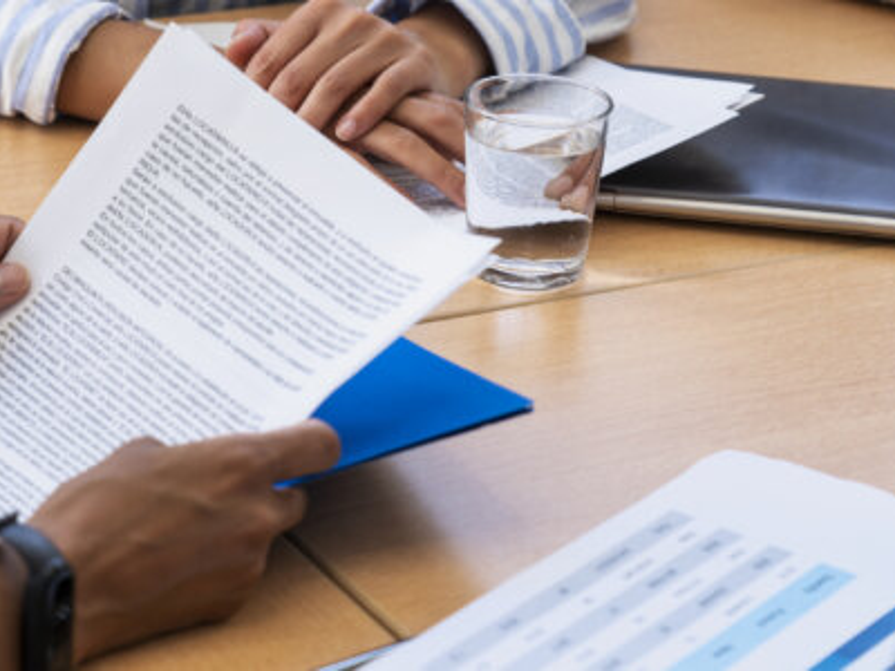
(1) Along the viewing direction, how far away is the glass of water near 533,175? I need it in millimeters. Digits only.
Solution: 1107
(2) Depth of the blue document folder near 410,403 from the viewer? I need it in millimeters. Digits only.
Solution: 957
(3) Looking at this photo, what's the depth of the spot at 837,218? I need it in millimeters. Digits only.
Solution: 1161
